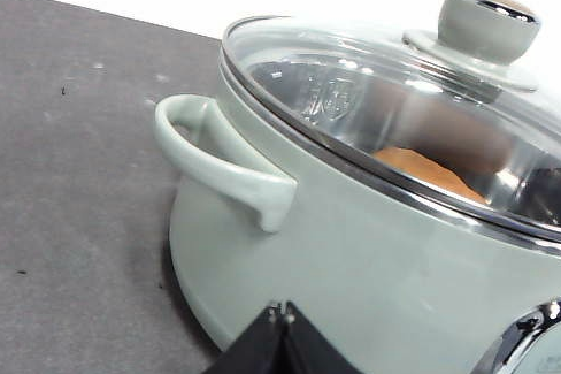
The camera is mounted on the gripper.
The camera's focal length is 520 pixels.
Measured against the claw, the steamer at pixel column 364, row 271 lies right.
